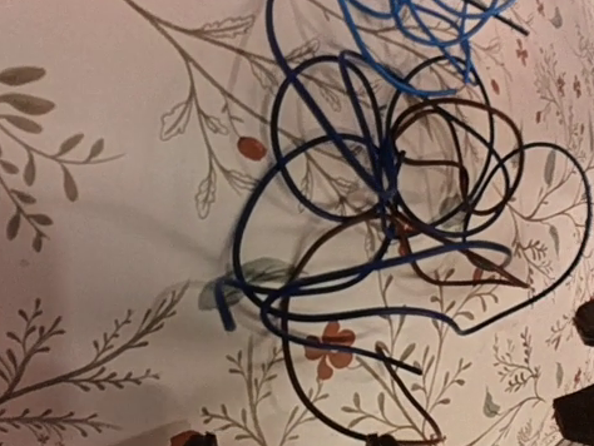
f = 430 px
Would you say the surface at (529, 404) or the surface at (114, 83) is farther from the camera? surface at (529, 404)
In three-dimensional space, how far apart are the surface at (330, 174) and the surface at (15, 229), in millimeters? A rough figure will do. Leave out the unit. 83
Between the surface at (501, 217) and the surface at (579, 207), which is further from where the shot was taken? surface at (579, 207)
